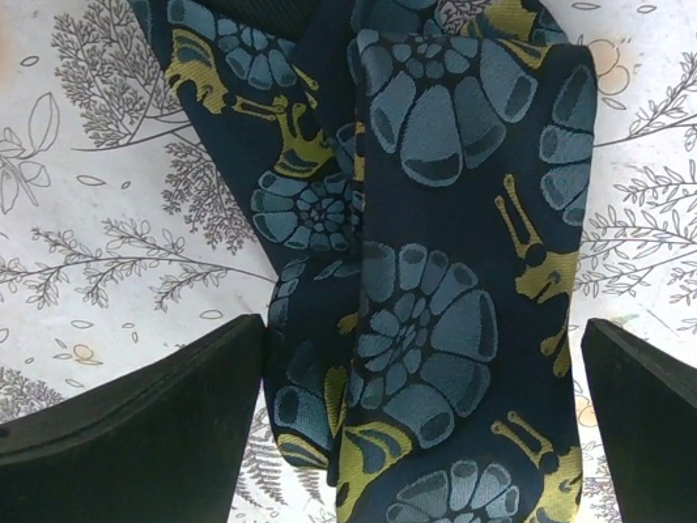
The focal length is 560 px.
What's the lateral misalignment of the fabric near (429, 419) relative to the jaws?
Right 1 mm.
